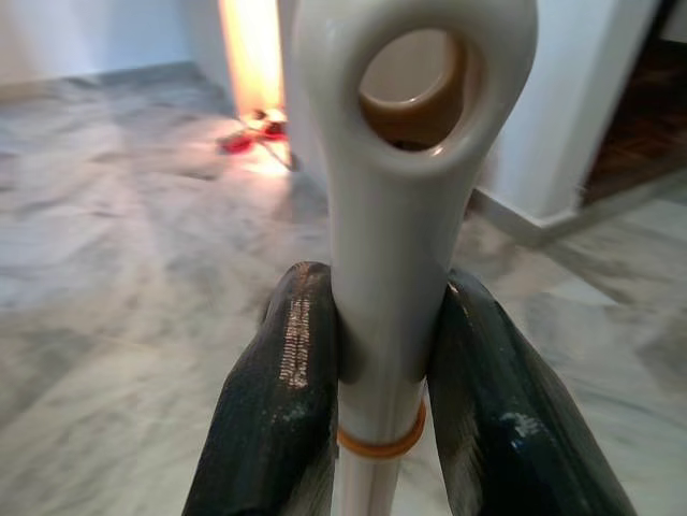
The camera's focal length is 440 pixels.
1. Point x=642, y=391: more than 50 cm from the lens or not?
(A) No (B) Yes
B
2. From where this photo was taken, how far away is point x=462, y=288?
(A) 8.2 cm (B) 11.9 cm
A
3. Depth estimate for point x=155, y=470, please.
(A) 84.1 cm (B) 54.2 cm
A
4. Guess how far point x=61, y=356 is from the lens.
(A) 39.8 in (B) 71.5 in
A
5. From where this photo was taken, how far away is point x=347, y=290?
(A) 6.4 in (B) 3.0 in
B
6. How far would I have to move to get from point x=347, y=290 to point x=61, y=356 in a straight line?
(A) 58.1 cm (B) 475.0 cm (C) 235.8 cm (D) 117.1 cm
D
